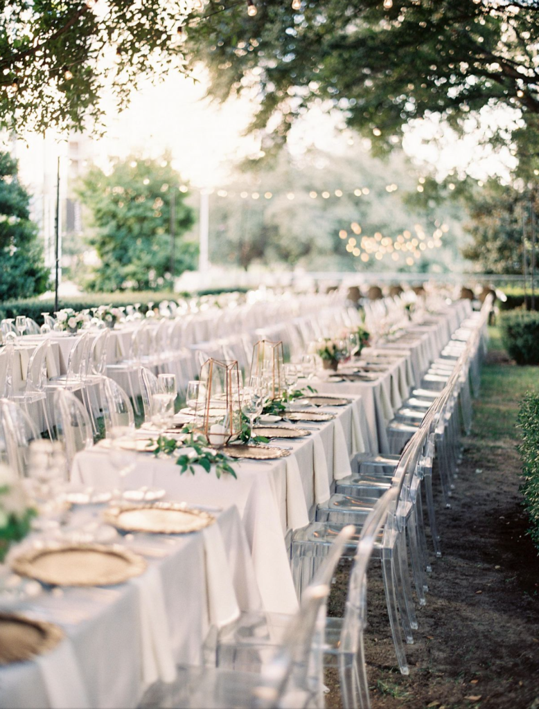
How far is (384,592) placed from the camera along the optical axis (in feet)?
14.7

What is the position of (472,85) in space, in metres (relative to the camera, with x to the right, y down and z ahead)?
(2.73, -3.63, 10.89)

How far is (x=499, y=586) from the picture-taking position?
4480 mm

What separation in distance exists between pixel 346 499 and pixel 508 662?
1156 mm

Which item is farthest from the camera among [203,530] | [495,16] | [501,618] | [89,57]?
[495,16]

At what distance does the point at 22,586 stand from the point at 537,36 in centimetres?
878

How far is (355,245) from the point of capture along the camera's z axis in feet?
124

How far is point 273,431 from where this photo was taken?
13.6 ft

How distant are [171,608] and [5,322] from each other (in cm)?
626

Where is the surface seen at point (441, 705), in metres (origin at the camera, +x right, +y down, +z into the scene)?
(0.69, 1.41, 3.25)

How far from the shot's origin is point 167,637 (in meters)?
2.29

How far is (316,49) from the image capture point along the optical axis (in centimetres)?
1112

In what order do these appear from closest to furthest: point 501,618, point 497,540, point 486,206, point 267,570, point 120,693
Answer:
point 120,693, point 267,570, point 501,618, point 497,540, point 486,206

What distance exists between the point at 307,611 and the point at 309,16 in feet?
32.3

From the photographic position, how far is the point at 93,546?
2.37 meters

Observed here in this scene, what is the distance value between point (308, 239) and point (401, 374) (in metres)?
30.2

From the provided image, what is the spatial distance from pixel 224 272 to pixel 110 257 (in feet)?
51.5

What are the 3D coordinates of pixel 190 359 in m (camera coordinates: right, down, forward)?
(-1.04, 0.06, 10.55)

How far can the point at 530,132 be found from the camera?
1084cm

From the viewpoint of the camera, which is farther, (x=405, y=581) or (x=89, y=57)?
(x=89, y=57)

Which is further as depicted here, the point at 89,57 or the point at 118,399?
the point at 89,57

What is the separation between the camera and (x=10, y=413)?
3.39 m

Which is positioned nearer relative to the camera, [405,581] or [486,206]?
[405,581]
